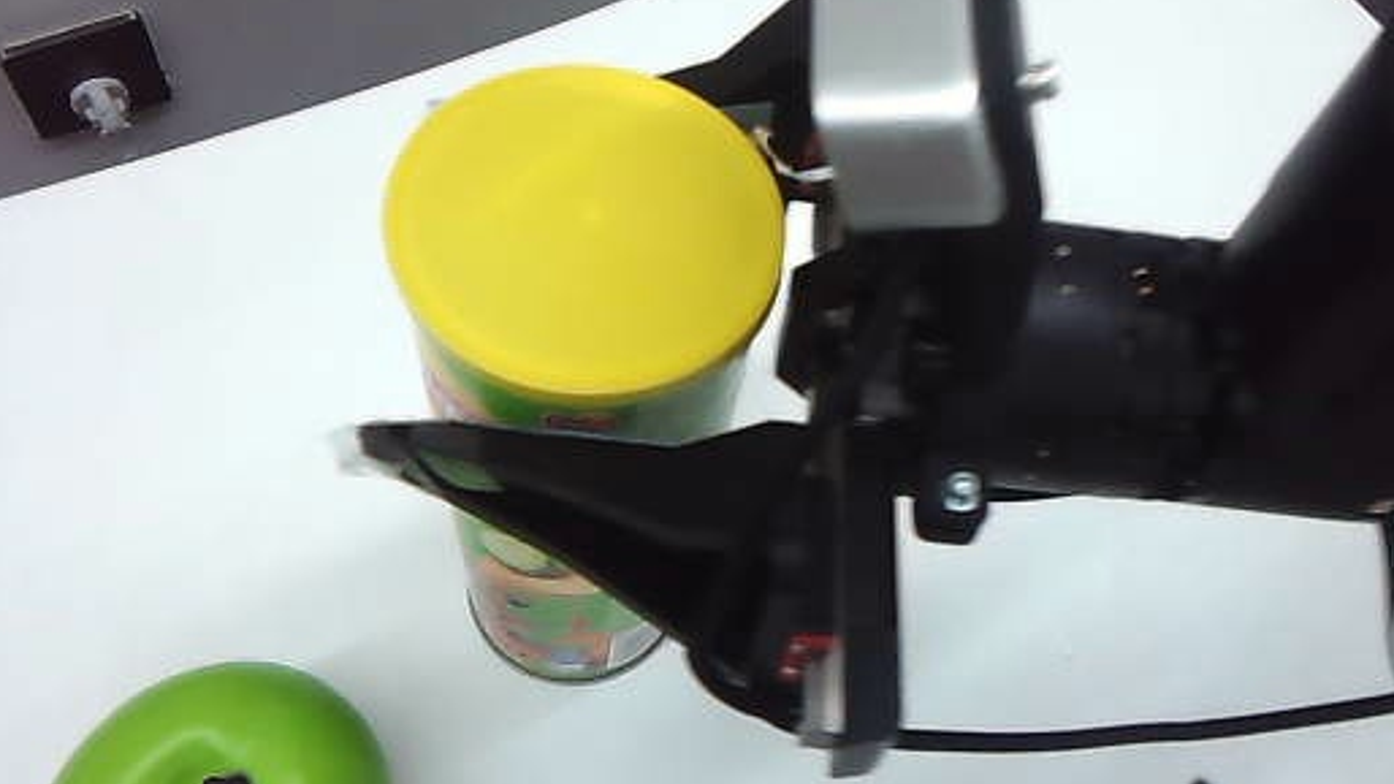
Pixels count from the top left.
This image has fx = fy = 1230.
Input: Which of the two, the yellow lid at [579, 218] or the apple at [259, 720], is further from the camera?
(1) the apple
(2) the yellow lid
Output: 1
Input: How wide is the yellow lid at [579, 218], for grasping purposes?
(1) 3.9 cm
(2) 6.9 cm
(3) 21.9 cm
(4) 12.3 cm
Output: 2
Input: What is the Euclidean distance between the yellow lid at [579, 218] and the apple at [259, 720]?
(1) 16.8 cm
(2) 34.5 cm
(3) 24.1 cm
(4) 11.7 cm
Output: 1
